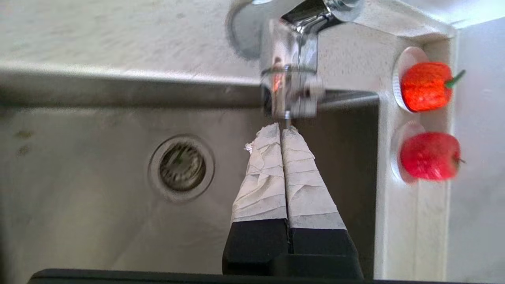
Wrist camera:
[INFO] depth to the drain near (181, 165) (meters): 0.459
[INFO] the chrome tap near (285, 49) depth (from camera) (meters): 0.196
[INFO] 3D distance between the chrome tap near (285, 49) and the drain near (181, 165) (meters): 0.321
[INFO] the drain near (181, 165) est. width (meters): 0.113
